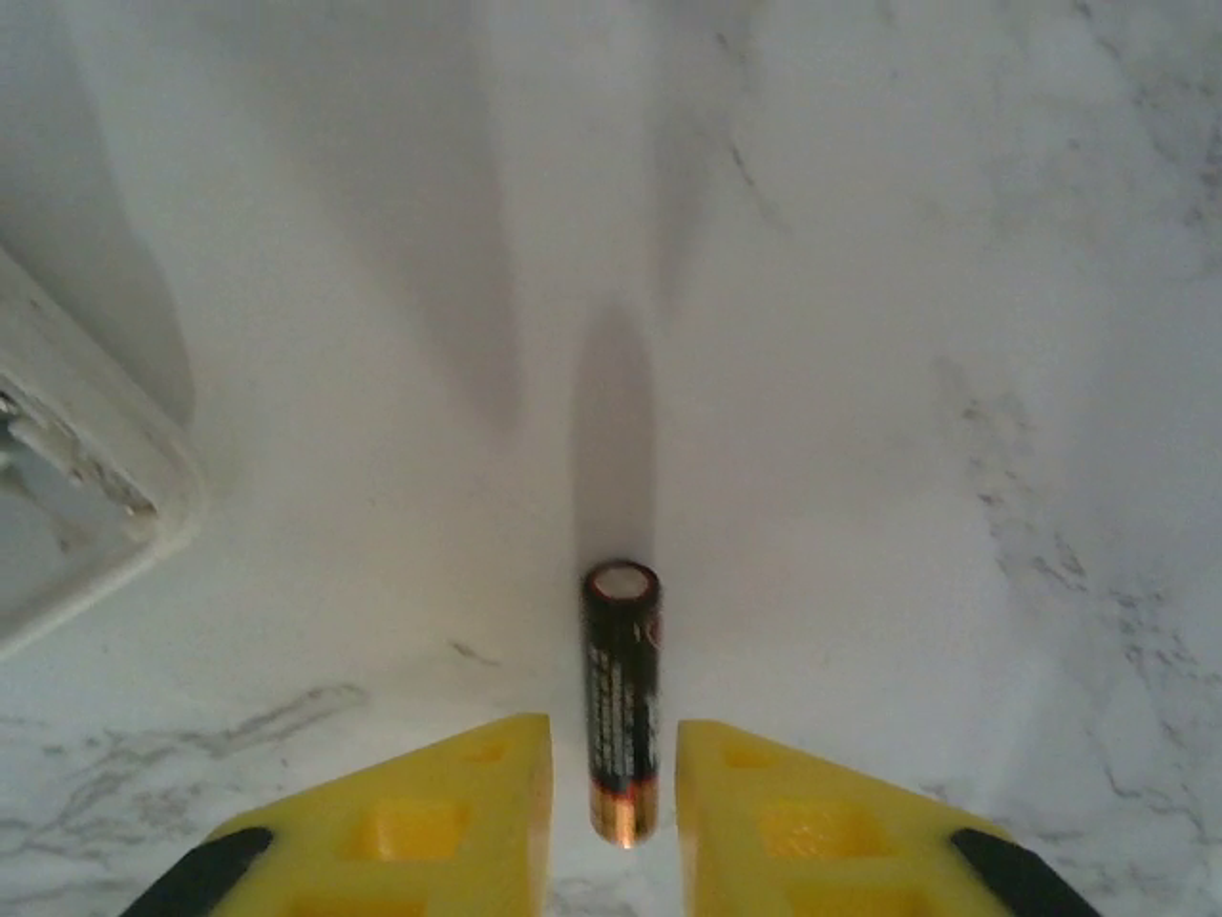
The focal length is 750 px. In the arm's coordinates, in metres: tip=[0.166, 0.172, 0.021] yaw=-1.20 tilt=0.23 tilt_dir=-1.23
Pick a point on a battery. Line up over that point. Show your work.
Battery: at (621, 698)
Going straight down, the gripper lands at: (606, 724)
Offset right in the image ≈ 0.002 m
Offset up in the image ≈ 0.005 m
Image right, in the arm's axes = (cos(yaw), sin(yaw)) = (cos(-1.20), sin(-1.20)) = (0.362, -0.932)
Image up, in the arm's axes = (-sin(yaw), cos(yaw)) = (0.932, 0.362)
Move = offset right × image right + offset up × image up = 0.002 × (0.362, -0.932) + 0.005 × (0.932, 0.362) = (0.005, 0.000) m
Target = tip + move = (0.166, 0.172) + (0.005, 0.000) = (0.171, 0.172) m
Distance to move = √(0.005² + 0.000²) = 0.005 m
Lined up before moving (within 0.02 m)? 0.005 < 0.02, so yes
